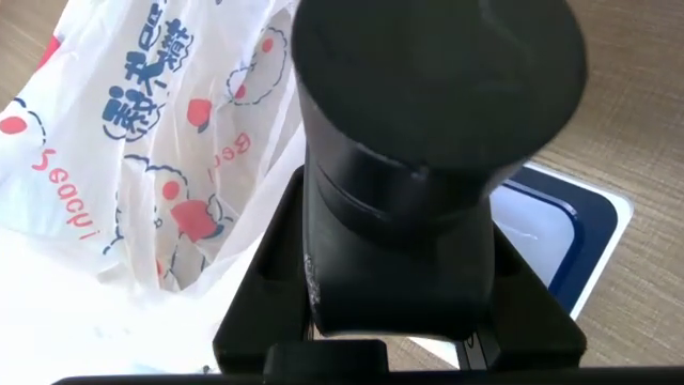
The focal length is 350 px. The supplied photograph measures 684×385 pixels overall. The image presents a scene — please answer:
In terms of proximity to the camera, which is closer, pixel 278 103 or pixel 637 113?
pixel 637 113

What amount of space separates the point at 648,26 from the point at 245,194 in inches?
11.25

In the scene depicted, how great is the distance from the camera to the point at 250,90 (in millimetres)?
291

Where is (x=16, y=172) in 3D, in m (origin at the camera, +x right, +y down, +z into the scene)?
(-0.191, -0.011, 0.202)

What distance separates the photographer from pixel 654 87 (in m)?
0.19

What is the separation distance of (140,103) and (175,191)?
0.08m

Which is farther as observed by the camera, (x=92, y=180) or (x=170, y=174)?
(x=170, y=174)

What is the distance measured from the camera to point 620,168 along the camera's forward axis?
0.20 m

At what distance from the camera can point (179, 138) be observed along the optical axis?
31.0 centimetres

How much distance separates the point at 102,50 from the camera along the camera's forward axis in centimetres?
22.0

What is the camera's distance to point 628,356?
0.19 m

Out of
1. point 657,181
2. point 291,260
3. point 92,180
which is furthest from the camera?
point 92,180

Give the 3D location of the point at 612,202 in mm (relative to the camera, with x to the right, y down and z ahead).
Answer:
(144, 6, 186)

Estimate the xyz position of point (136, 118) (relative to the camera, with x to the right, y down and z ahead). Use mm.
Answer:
(-161, -57, 270)

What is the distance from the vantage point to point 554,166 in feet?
0.68

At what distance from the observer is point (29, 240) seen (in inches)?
9.13

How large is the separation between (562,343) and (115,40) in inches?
10.94

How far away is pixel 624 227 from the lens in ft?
0.61

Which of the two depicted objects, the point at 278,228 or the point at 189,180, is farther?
the point at 189,180

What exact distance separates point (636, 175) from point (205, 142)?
0.31 meters

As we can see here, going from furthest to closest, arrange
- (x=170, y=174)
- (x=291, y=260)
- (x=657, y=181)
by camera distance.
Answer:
1. (x=170, y=174)
2. (x=657, y=181)
3. (x=291, y=260)

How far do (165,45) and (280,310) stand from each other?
0.835 feet

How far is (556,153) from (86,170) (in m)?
0.32
